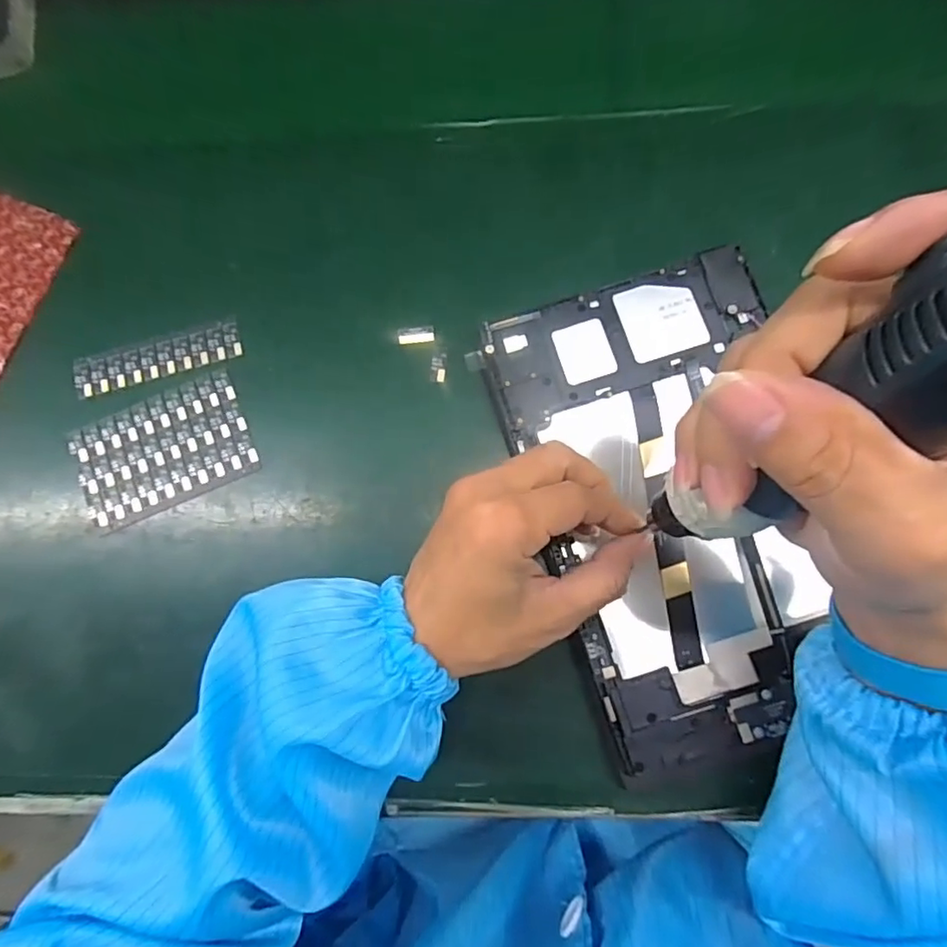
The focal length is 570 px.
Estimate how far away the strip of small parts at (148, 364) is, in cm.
33.4
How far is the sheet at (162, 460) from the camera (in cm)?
32.4
